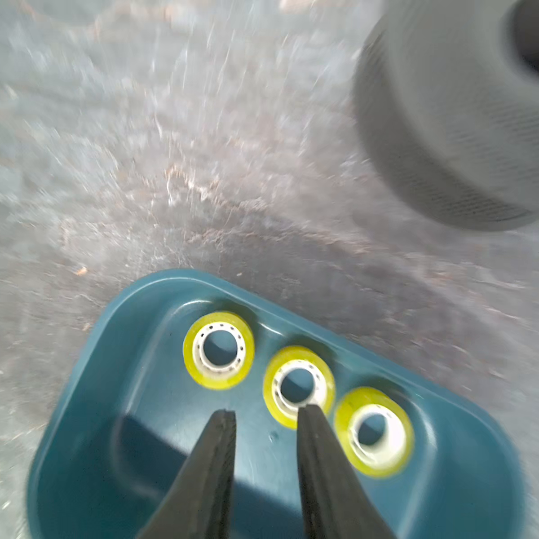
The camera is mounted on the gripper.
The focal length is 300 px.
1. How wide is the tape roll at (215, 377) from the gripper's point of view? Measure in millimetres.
In reality, the tape roll at (215, 377) is 48 millimetres wide.
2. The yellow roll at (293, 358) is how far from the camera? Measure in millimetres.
The picture puts the yellow roll at (293, 358) at a depth of 205 millimetres.
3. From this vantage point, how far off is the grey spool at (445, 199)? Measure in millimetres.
The grey spool at (445, 199) is at a depth of 233 millimetres.
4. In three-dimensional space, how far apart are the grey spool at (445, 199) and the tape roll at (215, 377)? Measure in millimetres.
As the crow flies, the grey spool at (445, 199) to the tape roll at (215, 377) is 212 millimetres.
